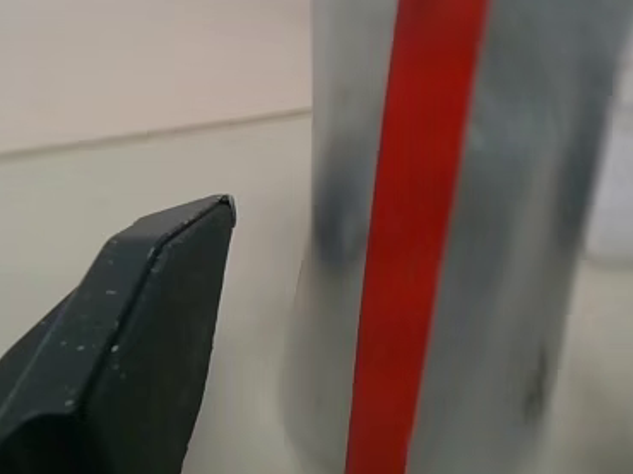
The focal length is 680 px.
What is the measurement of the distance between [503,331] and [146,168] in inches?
5.60

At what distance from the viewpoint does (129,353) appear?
0.067m

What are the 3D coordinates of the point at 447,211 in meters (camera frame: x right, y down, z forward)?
(0.016, -0.003, 0.082)

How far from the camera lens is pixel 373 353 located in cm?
9.6

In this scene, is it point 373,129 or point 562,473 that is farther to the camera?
point 562,473

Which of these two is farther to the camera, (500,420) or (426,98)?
(500,420)

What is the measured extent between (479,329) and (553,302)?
0.060 feet

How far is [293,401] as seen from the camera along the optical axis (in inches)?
5.00

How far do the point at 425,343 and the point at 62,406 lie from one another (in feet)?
0.159

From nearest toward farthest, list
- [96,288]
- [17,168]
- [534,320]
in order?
[96,288] → [534,320] → [17,168]

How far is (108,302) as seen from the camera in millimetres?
70

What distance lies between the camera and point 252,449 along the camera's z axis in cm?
12.0

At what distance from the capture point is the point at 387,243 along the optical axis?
0.282ft

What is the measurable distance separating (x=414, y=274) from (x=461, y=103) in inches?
0.94

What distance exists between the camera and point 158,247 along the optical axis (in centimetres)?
7.8

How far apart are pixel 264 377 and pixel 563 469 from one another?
57 mm

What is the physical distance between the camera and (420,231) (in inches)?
3.30

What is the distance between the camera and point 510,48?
0.071 metres

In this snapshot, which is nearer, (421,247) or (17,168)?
(421,247)

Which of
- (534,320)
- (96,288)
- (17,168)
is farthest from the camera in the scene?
(17,168)

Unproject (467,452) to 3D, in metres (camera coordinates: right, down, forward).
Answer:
(0.024, 0.034, 0.106)

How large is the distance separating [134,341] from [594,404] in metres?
0.094

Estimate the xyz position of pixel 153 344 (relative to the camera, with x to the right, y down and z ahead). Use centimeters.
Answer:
(-1.6, 1.1, 7.2)
